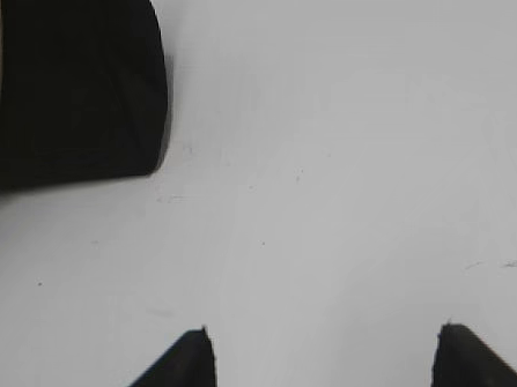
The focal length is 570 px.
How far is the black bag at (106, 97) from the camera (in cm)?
40.4
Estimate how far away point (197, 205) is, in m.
0.416
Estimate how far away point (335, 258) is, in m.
0.388
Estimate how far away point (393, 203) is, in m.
0.416
